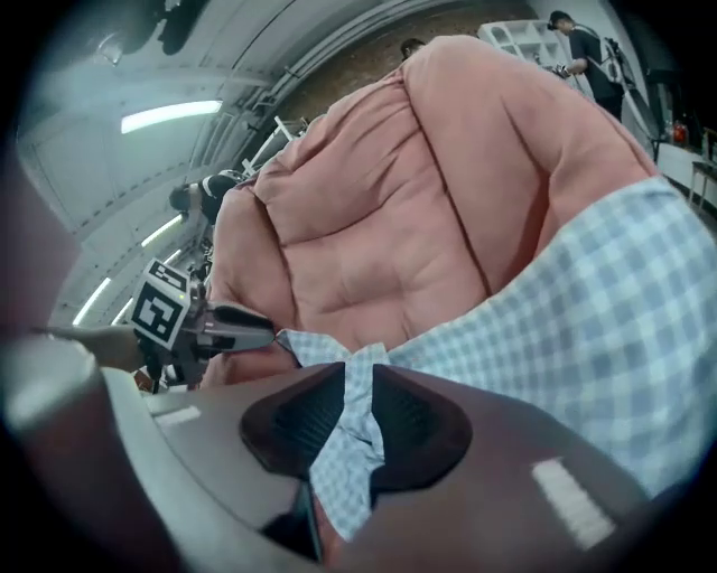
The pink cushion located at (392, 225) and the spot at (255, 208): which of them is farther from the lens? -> the spot at (255, 208)
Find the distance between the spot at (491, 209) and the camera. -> ~14 centimetres
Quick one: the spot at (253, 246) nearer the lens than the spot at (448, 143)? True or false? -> false
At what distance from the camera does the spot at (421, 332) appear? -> ~26 centimetres
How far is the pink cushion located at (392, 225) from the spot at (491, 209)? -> ~16 centimetres
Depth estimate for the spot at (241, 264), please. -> ~34 centimetres
